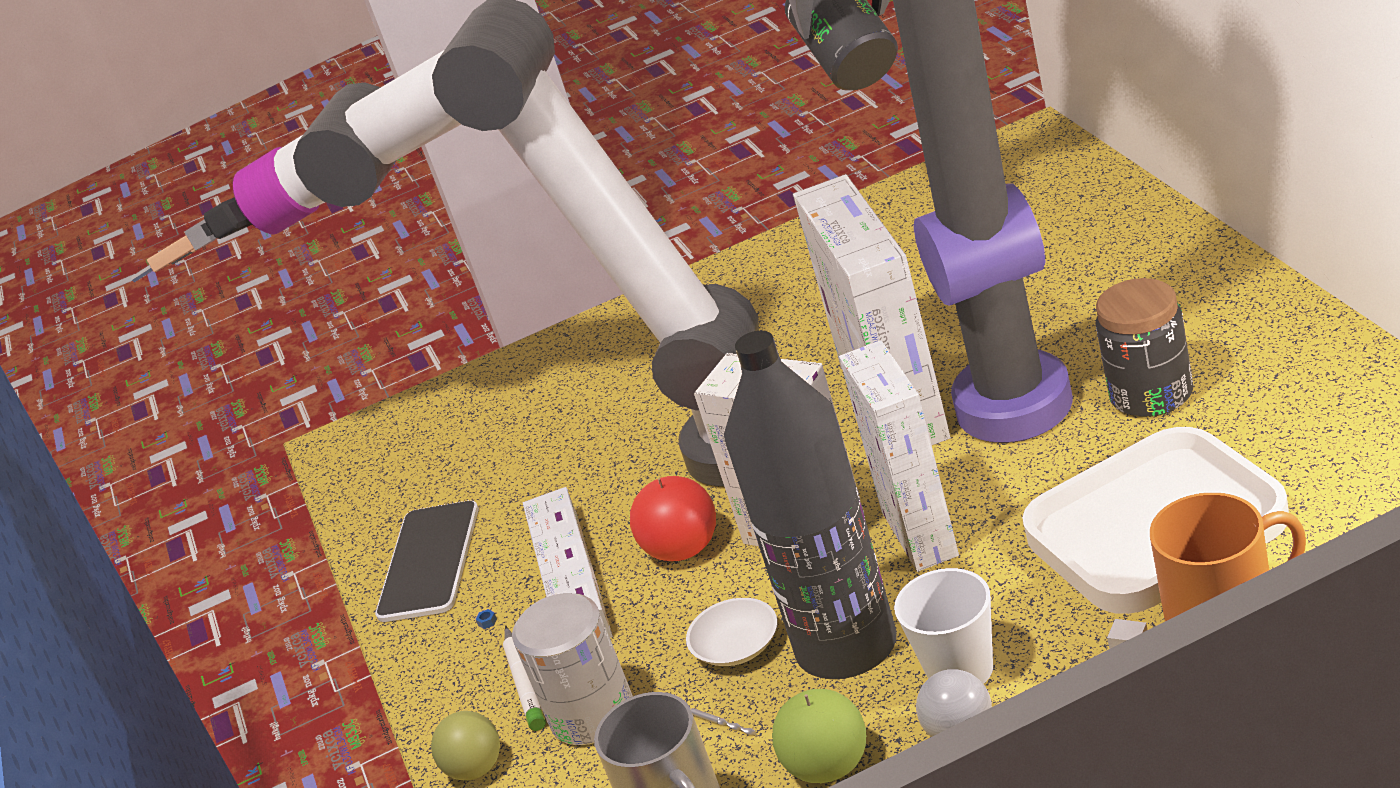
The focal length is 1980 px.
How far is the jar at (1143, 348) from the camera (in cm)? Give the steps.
Physical size ≈ 12.4 cm
Opposite edges: (1132, 279), (1154, 415)
Size in the image = √((1154 − 1132)² + (415 − 279)²) = 138 px
Distance from the camera = focal length × physical size ÷ size in the image = 1980 × 12.4 ÷ 138 = 177.9 cm
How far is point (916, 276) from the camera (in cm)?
209.2
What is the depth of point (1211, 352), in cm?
185.0
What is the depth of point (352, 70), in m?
4.675
